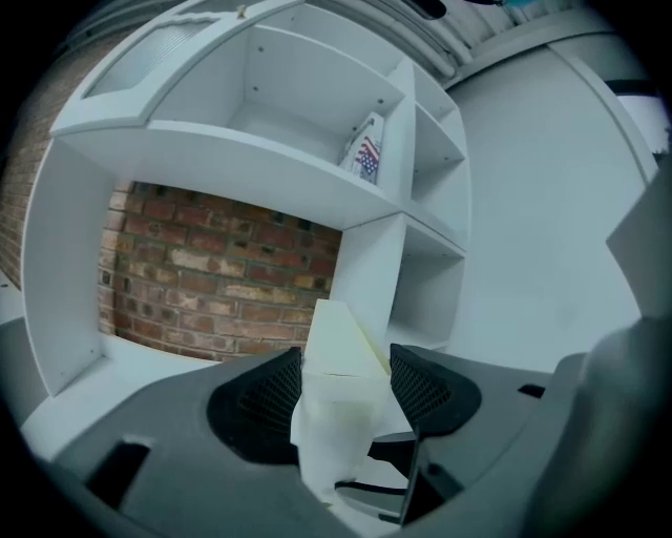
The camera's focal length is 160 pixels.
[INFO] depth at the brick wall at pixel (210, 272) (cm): 37
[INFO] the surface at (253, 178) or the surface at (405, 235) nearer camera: surface at (253, 178)
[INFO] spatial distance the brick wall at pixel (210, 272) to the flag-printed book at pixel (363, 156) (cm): 47
